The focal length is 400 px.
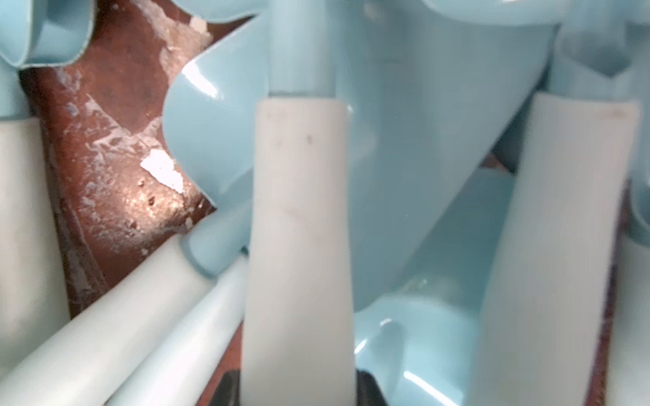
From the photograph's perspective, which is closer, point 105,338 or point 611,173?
point 611,173

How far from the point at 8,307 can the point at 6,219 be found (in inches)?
0.99

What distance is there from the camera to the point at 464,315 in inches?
4.77

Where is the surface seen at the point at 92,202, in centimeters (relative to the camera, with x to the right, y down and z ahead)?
(-7.7, 0.0, 12.8)

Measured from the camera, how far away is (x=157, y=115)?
0.12 meters

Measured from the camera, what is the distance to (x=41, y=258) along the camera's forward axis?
0.390 ft

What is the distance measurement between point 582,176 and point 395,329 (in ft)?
0.23

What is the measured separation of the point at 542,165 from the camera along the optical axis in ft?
0.28

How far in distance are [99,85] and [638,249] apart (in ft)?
0.49

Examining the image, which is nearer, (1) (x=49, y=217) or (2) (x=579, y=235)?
(2) (x=579, y=235)

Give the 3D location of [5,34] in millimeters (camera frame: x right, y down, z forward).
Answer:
(-82, -40, 94)

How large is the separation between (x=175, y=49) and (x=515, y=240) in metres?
0.10

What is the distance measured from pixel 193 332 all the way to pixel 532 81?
0.11 meters

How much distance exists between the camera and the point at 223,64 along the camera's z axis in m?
0.10

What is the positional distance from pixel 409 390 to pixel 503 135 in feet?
0.28

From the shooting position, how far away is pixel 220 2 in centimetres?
9.0

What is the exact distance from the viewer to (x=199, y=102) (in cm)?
10.5

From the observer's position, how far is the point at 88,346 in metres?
0.10

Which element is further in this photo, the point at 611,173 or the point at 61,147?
the point at 61,147

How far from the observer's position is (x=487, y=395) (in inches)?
4.01

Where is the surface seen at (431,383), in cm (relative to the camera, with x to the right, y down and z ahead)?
(3.4, 5.4, 14.0)
